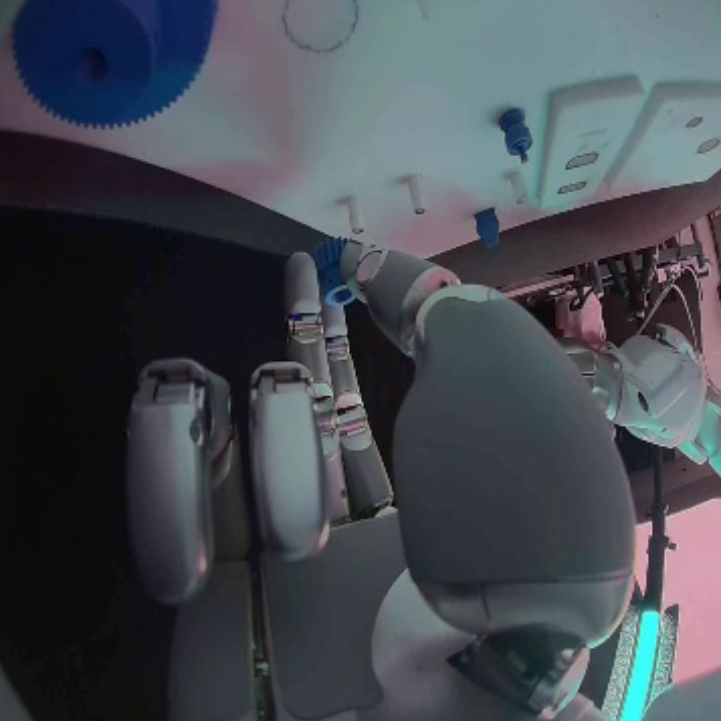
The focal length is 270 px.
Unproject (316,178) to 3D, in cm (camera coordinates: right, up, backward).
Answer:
(-2.8, 8.4, -14.5)

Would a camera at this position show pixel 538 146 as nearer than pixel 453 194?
Yes

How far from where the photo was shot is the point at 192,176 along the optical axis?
4.50 inches

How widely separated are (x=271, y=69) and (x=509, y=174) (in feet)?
0.543

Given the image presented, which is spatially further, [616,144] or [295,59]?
[616,144]

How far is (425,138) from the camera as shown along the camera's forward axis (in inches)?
4.92

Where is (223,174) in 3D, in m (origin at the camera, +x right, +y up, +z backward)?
(-0.073, 0.076, -0.121)

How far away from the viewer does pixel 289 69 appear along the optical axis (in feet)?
0.257

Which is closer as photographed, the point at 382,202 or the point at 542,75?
the point at 542,75

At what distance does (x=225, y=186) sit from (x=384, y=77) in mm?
94

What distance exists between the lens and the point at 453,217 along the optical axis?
0.717 ft

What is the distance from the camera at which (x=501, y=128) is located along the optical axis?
11.3 centimetres

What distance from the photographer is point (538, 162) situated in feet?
0.470

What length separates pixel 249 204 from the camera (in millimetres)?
153

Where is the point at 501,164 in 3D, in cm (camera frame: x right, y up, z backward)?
(9.3, 10.7, -15.0)

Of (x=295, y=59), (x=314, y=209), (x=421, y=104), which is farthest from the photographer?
(x=314, y=209)

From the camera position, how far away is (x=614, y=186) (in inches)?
6.25

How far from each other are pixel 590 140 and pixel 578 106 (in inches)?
1.44

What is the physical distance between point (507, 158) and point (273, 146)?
14.3 centimetres

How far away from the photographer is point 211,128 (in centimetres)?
9.3

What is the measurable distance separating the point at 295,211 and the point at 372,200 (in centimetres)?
5.3

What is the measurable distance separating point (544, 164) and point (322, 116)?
5.77 inches

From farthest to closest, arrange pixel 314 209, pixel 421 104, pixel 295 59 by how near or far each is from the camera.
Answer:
pixel 314 209, pixel 421 104, pixel 295 59
